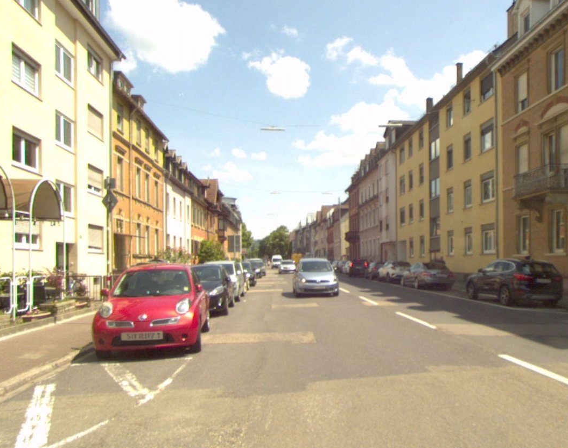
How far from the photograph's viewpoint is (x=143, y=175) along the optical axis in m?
31.5

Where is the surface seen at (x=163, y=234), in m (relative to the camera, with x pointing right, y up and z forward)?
(-8.40, -0.91, 36.74)

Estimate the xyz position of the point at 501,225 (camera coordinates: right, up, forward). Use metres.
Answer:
(11.12, -0.11, 23.75)

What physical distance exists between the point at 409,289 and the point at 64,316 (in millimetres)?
16859

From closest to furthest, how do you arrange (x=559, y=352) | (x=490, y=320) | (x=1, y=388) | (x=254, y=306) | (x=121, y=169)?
1. (x=1, y=388)
2. (x=559, y=352)
3. (x=490, y=320)
4. (x=254, y=306)
5. (x=121, y=169)

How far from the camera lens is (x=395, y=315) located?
12.7 metres

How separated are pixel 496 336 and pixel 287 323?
5.19 metres

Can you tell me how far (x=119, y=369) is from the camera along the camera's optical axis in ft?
25.8

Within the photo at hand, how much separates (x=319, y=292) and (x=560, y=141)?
1138 cm

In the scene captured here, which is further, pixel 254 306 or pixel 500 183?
pixel 500 183

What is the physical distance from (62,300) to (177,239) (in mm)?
27471

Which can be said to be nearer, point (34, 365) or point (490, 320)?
point (34, 365)

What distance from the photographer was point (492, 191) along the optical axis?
2516 cm

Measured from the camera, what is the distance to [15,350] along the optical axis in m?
9.45

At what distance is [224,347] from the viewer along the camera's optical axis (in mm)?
9221

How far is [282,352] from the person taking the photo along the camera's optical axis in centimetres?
865

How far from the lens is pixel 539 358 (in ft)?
23.8

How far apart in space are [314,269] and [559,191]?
1063cm

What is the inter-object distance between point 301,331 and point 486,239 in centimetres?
1850

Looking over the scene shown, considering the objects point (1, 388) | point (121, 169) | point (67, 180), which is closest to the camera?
point (1, 388)

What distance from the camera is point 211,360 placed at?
810 centimetres

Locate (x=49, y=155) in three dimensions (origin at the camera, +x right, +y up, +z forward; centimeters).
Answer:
(-857, 247, 1974)

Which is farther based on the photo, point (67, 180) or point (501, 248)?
point (501, 248)
